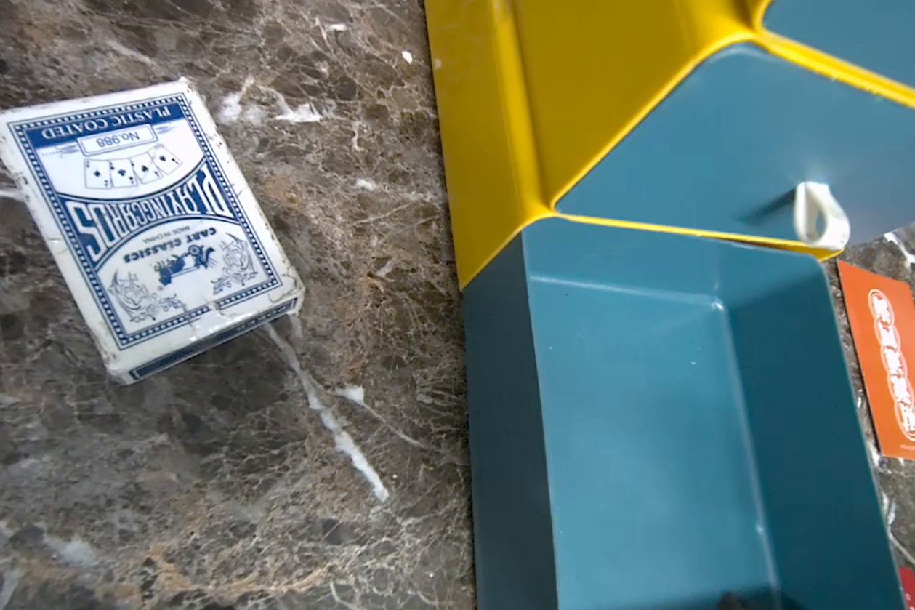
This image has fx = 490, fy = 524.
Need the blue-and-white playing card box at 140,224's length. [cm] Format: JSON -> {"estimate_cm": 9.3}
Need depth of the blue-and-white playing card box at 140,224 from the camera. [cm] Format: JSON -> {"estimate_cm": 16.9}
